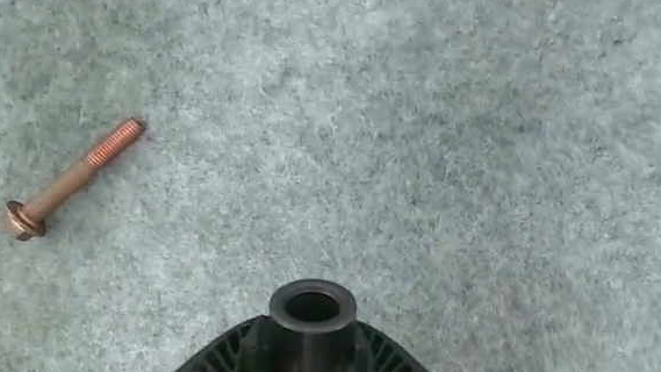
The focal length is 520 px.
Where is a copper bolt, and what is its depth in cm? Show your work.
Location: (23, 222)
Edge pixels: (8, 230), (131, 144)
Span in the image = √((131 - 8)² + (230 - 144)²) = 150 px
Real span ≈ 6.6 cm
Depth = focal length · real span / span in the image = 520 · 6.6 / 150 = 22.9 cm
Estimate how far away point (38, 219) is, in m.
0.241
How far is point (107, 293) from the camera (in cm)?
24.6
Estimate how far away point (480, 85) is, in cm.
23.7
